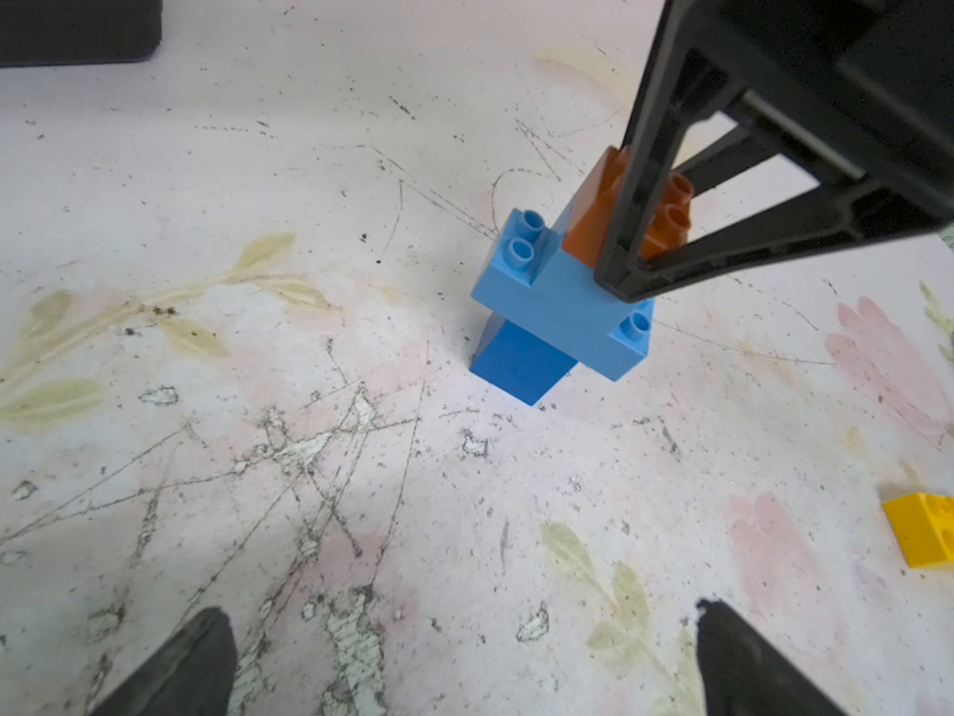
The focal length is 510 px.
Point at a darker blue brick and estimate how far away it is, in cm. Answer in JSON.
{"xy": [516, 363], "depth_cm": 20.8}
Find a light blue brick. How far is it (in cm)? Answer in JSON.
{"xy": [559, 304], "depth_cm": 17.6}
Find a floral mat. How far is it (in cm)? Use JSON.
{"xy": [59, 217], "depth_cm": 18.6}
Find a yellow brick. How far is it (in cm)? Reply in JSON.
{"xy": [951, 530], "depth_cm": 25.7}
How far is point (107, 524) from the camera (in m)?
0.148
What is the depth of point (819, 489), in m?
0.265
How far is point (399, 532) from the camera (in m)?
0.176
